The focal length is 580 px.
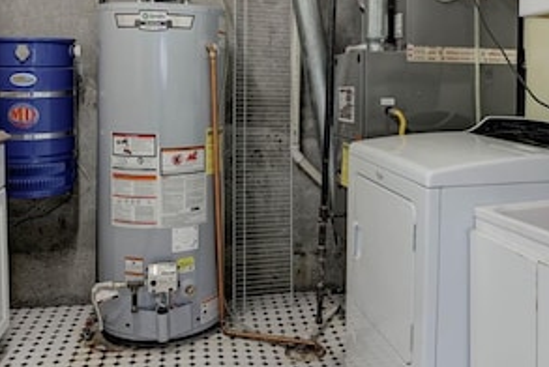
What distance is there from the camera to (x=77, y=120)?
10.2ft

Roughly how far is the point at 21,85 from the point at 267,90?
1182mm

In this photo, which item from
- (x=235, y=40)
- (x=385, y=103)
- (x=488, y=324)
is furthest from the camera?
(x=235, y=40)

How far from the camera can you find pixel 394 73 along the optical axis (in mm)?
2484

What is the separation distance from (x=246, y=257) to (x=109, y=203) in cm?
86

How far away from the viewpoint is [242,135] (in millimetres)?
3156

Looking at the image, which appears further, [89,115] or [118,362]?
[89,115]

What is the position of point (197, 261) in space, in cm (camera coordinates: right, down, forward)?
(-34, 34, 276)

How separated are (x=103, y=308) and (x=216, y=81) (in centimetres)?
114

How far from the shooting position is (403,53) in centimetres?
247

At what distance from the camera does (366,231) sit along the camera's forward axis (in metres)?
2.15

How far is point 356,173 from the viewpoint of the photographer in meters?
2.22

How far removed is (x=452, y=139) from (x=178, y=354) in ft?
4.93

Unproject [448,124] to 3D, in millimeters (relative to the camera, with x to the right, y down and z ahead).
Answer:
(799, -270, 2547)

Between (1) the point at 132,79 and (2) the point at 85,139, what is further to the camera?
(2) the point at 85,139

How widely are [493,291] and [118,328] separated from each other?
179 cm

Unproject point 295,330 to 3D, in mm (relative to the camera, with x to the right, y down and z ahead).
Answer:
(113, 696, 2883)

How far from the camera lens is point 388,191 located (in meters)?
1.89

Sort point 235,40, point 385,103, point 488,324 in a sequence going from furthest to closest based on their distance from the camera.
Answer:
point 235,40 > point 385,103 > point 488,324

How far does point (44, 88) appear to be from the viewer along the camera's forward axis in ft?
8.90

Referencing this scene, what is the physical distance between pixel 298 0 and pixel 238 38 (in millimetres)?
397

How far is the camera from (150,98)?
2.59m

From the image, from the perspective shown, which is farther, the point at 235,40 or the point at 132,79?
the point at 235,40
